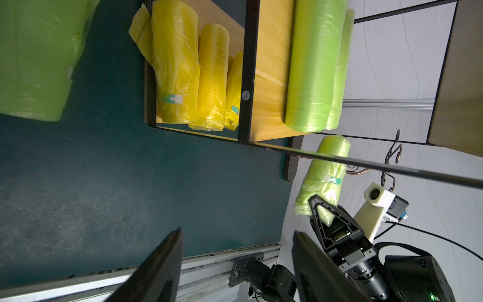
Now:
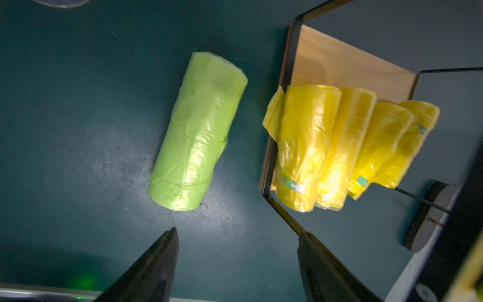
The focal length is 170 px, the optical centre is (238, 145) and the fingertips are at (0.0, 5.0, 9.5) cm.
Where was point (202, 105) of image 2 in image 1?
out of view
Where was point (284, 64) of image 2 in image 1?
out of view
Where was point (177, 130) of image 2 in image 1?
out of view
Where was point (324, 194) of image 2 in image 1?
[206, 116]
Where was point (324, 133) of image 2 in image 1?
[188, 44]
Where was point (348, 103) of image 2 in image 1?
[209, 34]
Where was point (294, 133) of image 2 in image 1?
[163, 46]
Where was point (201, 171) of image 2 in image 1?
[46, 61]
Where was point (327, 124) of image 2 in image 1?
[189, 37]
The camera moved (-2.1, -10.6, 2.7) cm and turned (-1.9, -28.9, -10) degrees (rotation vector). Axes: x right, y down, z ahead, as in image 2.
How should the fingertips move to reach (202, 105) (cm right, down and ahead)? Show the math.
Same point in image 1: out of view, so can't triangulate
Depth ≈ 13.7 cm
Right of the camera ≈ -3.0 cm
Down from the camera ≈ -3.0 cm
From the fingertips = (right, down, depth) - fingertips = (-3.0, -3.0, 13.7) - (0.0, 5.0, 9.5) = (-3.0, -8.0, 4.2) cm
Between the fingers? no
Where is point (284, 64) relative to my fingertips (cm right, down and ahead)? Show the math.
Same point in image 1: out of view, so can't triangulate
Depth ≈ 19.7 cm
Right of the camera ≈ 5.3 cm
Down from the camera ≈ -8.8 cm
From the fingertips = (right, down, depth) - fingertips = (5.3, -8.8, 19.7) - (0.0, 5.0, 9.5) = (5.3, -13.8, 10.2) cm
Between the fingers? no
